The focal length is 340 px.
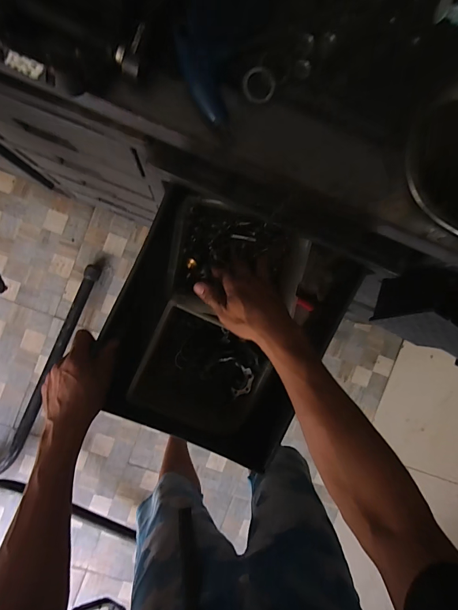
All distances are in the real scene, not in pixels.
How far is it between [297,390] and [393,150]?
0.892 feet

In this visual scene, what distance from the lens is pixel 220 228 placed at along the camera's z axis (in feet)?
1.835

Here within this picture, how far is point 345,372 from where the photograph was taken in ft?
4.072

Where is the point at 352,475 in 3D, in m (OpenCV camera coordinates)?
(0.128, 0.177, 0.349)

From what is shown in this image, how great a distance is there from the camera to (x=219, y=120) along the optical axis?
0.987 ft

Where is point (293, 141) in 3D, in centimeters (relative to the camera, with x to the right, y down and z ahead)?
(6.0, -15.4, 31.6)

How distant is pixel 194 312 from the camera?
0.501 meters

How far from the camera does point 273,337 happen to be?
16.20 inches

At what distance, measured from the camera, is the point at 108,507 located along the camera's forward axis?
1.163 metres

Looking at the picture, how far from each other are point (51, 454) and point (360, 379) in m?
1.105

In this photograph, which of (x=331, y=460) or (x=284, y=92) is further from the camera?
(x=331, y=460)

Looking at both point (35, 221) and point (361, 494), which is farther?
point (35, 221)

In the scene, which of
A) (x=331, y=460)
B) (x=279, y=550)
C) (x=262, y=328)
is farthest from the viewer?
(x=279, y=550)

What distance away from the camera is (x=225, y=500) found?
47.03 inches

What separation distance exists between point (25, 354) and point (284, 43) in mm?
1148

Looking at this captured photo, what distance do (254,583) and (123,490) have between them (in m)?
0.828

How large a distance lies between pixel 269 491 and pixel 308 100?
2.225 feet

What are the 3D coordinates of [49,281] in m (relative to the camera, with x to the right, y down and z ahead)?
(-0.590, -0.077, 1.109)

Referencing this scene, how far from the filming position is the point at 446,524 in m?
1.319

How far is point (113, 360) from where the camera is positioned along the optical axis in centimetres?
48.1

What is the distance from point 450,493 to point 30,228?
1.818m

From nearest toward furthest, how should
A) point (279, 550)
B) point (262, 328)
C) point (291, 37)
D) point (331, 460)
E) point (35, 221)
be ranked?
point (291, 37)
point (331, 460)
point (262, 328)
point (279, 550)
point (35, 221)
